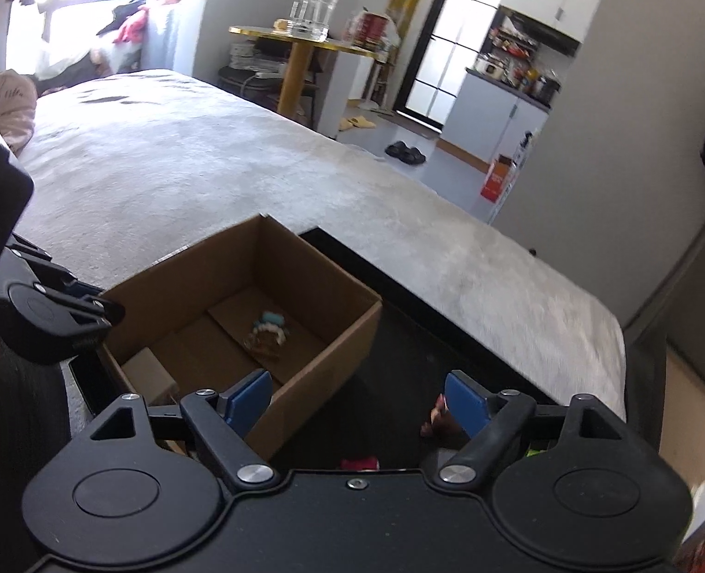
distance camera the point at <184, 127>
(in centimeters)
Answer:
66.0 cm
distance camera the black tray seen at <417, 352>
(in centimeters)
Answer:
36.2 cm
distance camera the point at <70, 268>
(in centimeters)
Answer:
30.8 cm
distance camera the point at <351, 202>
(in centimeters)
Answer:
58.4 cm
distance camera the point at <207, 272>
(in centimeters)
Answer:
28.9 cm
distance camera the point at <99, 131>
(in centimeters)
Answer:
56.9 cm
